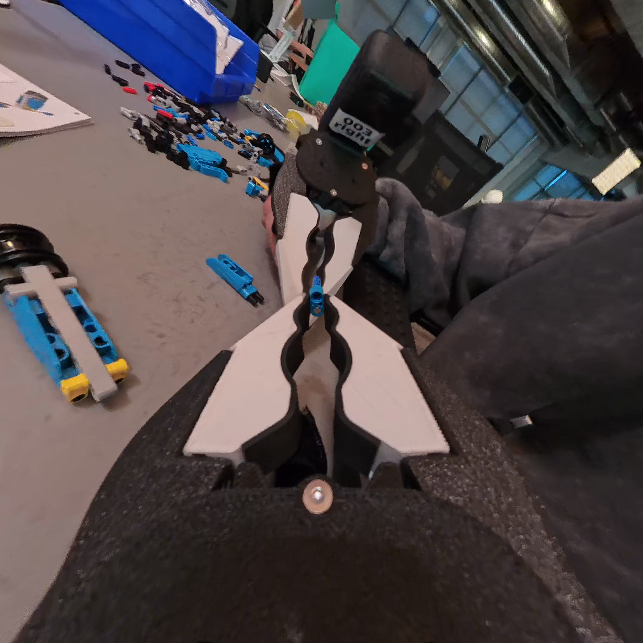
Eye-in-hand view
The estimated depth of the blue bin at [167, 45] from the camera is 15.1 inches.
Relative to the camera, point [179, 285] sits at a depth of 8.0 inches.
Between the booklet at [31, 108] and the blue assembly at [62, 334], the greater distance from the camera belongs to the booklet.
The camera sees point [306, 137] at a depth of 8.6 inches.
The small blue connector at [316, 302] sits 5.4 inches from the camera.
